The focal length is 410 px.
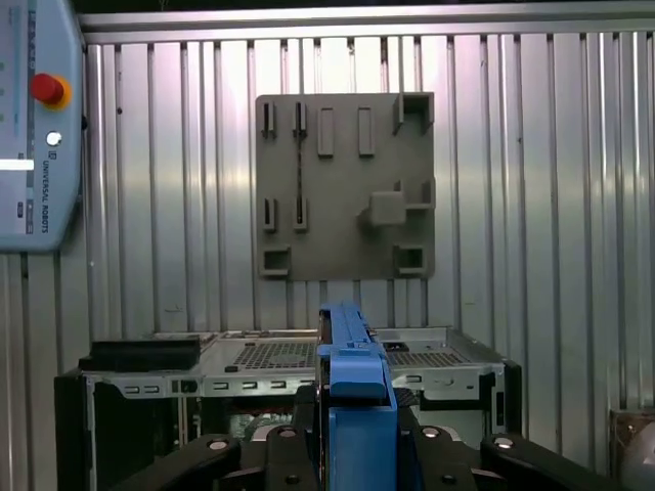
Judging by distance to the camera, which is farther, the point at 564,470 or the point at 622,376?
the point at 622,376

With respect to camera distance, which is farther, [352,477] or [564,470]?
[352,477]

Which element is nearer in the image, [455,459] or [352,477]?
[455,459]

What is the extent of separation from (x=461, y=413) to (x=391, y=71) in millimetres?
383

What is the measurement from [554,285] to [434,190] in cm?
19.6

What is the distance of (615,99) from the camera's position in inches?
19.13

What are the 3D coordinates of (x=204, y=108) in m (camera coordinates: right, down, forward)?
(-0.145, -0.169, 0.485)

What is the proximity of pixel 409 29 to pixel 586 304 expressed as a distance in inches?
15.53

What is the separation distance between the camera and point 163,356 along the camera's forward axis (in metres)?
0.334

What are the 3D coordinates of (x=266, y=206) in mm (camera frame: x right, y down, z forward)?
(-66, -50, 459)

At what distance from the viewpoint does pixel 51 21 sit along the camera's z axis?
1.450 ft

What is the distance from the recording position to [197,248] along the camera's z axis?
1.592 ft

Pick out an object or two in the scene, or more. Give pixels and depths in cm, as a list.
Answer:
- teach pendant [31,123]: 44.9 cm
- grey fixture plate [342,183]: 47.6 cm
- disk [353,374]: 12.9 cm

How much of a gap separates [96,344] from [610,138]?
60.0cm

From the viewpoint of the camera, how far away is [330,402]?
132 mm

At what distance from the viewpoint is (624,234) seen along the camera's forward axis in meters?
0.486

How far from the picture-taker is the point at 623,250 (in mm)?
486

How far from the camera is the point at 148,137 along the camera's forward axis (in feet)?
1.593
